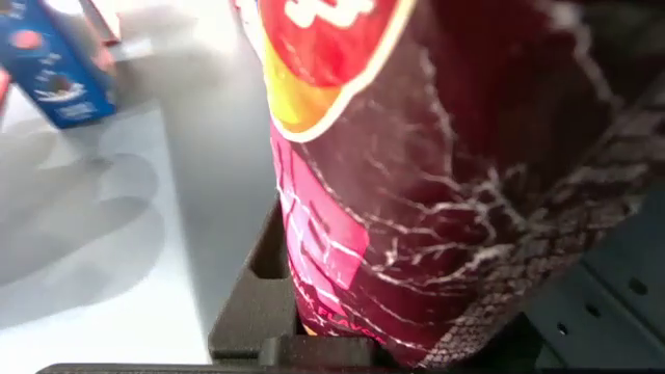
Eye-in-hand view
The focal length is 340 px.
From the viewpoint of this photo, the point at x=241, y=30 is 38.0cm away.
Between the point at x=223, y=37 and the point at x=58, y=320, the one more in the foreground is the point at x=58, y=320.
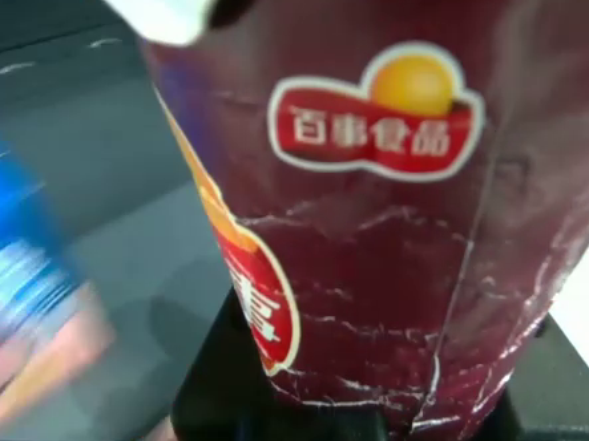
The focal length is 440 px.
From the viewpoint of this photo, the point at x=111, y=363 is 25.4cm away.
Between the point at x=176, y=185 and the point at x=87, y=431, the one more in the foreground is the point at x=87, y=431.
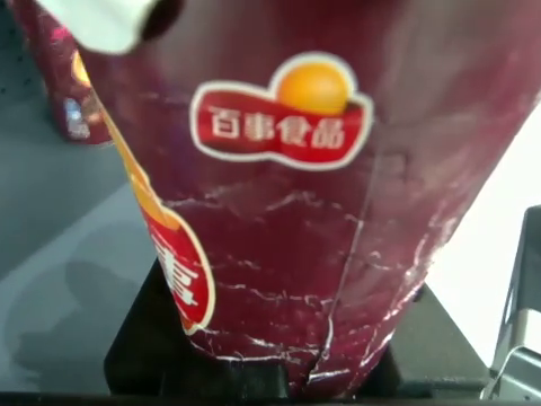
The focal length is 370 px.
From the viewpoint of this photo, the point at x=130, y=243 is 27.1cm away.
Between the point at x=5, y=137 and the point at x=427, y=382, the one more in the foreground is the point at x=427, y=382.
